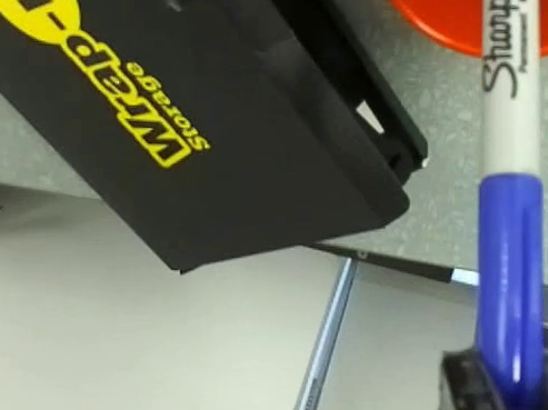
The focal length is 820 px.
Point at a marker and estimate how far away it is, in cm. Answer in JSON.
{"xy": [508, 207], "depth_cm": 16.7}
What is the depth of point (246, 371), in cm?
75.4
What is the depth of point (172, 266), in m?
0.447
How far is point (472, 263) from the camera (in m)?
0.426
